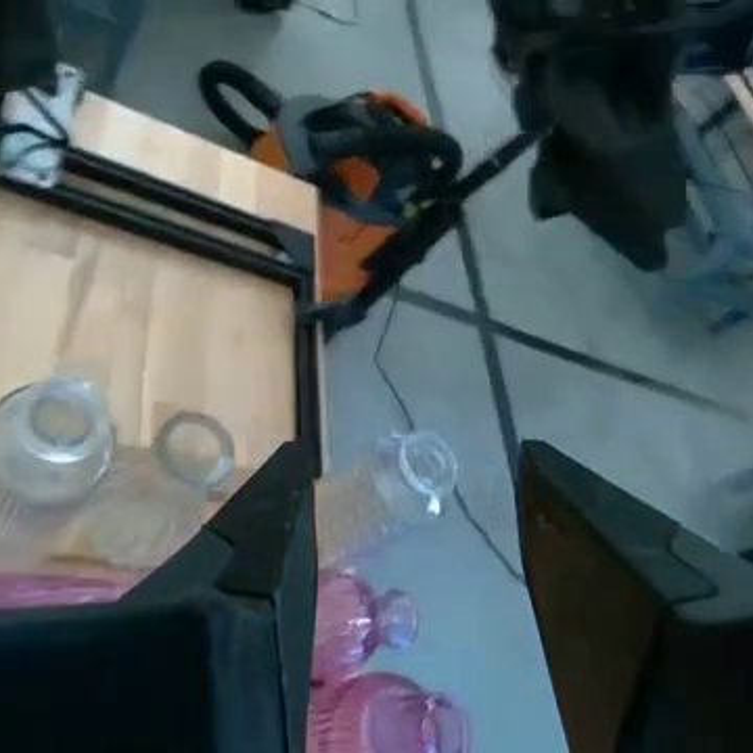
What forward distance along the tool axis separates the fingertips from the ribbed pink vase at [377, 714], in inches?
Roughly 5.3 inches ahead of the tips.
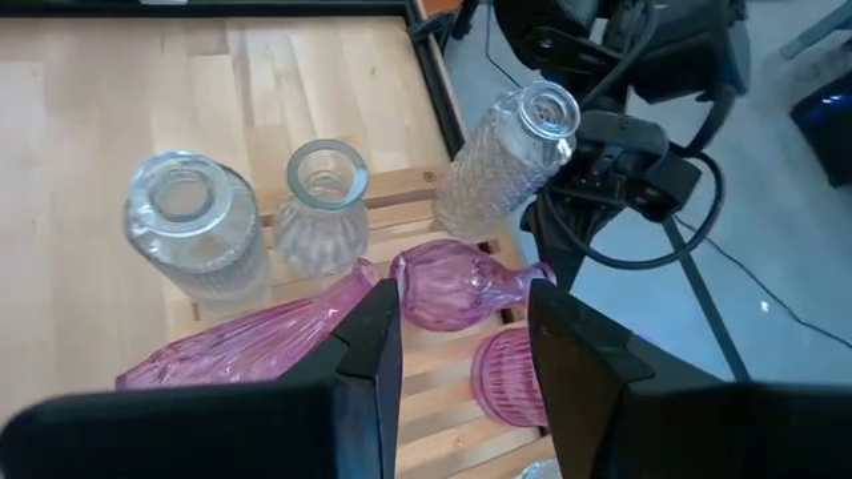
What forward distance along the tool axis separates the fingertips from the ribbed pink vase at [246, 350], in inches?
Roughly 5.2 inches ahead of the tips.
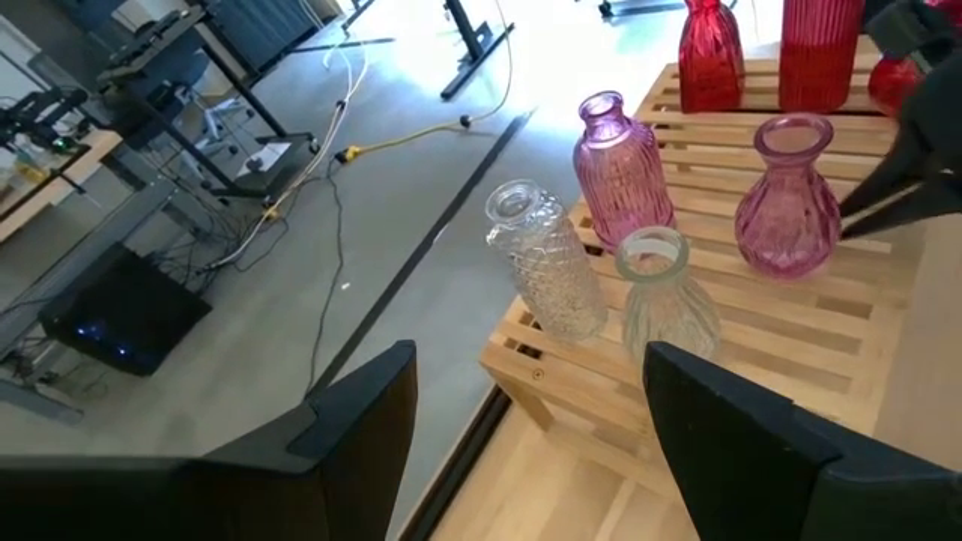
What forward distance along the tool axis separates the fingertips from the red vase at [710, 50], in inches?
Roughly 14.8 inches ahead of the tips.
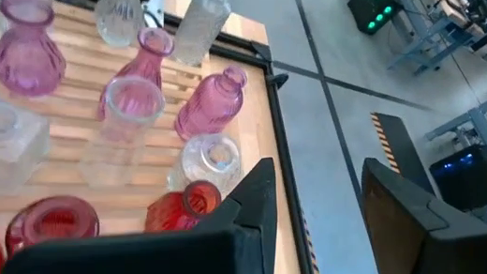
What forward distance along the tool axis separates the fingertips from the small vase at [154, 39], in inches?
Roughly 8.3 inches ahead of the tips.
